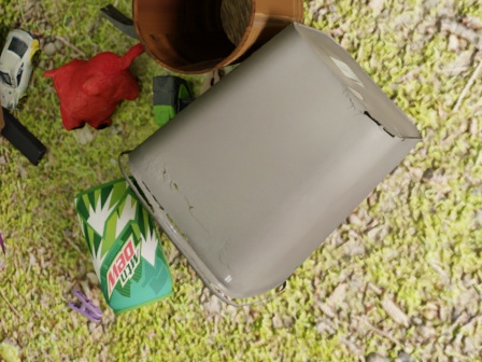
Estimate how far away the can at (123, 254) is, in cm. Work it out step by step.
Edge pixels: (104, 184), (144, 305)
Actual span: about 14.8 cm
Span in the image = sqrt((144 - 104)^2 + (305 - 184)^2) = 127 px
Focal length: about 990 px
Distance = focal length * actual span / span in the image = 990 * 14.8 / 127 = 115.4 cm
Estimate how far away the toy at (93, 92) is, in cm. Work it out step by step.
Edge pixels: (43, 75), (143, 49)
Actual span: about 12.2 cm
Span in the image = sqrt((143 - 43)^2 + (75 - 49)^2) = 103 px
Distance = focal length * actual span / span in the image = 990 * 12.2 / 103 = 117.3 cm
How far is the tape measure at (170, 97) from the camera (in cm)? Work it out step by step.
Edge pixels: (162, 75), (162, 126)
Actual span: about 5.7 cm
Span in the image = 126 - 75 = 51 px
Distance = focal length * actual span / span in the image = 990 * 5.7 / 51 = 110.6 cm
